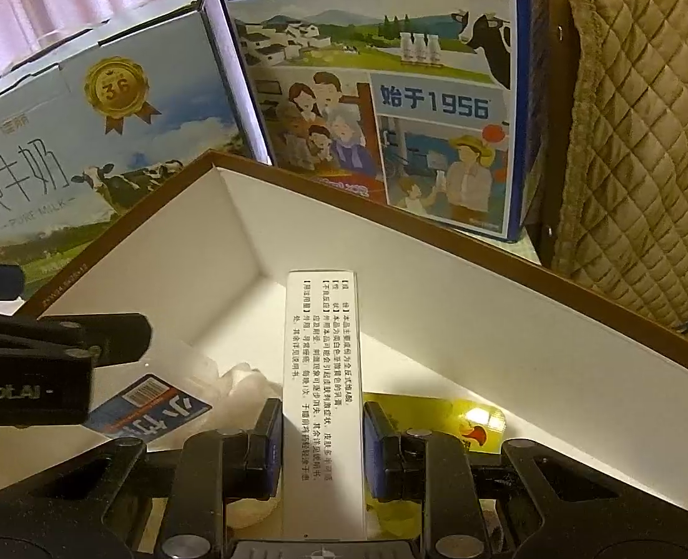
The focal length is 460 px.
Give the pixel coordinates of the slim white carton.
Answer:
(322, 400)

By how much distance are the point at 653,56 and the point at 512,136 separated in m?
0.214

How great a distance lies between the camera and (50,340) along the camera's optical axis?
0.116 meters

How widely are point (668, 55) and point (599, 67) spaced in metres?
0.091

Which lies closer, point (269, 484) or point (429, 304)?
point (269, 484)

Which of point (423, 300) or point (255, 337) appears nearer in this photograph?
point (423, 300)

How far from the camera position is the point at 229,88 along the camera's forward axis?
0.302 m

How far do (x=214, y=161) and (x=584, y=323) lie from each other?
9.05 inches

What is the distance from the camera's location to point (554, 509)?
2.46 inches

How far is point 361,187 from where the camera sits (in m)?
0.383

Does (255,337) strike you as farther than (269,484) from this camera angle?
Yes

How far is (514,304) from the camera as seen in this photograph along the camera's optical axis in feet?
0.625

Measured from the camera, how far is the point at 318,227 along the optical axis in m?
0.257

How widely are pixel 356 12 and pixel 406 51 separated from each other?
0.041 m

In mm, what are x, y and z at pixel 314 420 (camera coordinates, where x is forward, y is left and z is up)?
(131, 8, -41)

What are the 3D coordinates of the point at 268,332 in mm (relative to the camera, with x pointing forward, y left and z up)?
(323, 53, -37)

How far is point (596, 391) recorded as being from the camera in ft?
0.615

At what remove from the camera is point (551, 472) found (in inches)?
3.14
